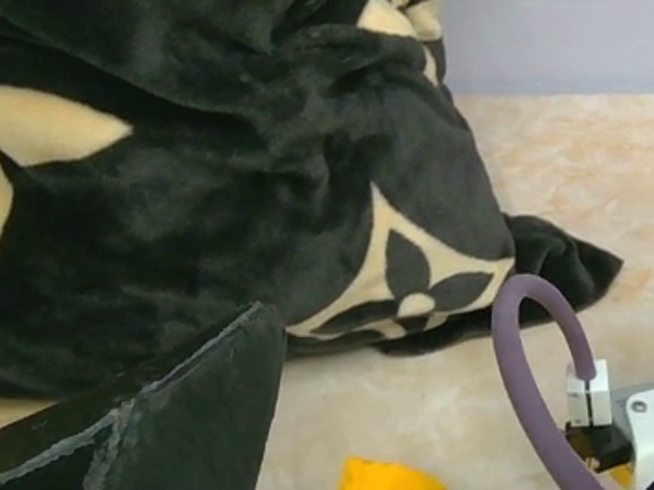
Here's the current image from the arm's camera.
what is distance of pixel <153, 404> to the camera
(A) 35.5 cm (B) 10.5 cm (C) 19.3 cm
(B)

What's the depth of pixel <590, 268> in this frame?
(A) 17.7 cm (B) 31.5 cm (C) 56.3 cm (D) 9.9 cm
(C)

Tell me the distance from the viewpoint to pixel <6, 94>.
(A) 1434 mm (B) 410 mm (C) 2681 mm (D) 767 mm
(B)

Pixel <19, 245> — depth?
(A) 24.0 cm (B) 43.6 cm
(B)

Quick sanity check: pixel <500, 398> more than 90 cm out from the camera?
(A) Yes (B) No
(B)

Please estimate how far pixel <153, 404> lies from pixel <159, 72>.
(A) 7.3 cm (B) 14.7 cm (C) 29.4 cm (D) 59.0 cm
(C)

